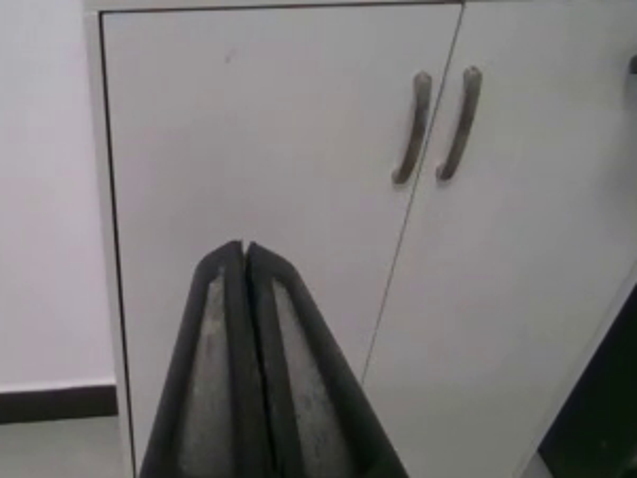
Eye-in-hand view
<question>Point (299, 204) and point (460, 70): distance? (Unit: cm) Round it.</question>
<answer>15 centimeters</answer>
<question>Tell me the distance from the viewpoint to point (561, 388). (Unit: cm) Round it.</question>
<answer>83 centimeters</answer>
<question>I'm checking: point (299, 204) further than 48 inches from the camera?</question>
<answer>no</answer>
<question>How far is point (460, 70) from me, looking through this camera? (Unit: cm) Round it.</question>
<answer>53 centimeters</answer>
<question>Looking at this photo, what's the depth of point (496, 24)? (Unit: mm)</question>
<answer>516 millimeters</answer>
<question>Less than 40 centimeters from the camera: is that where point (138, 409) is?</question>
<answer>no</answer>
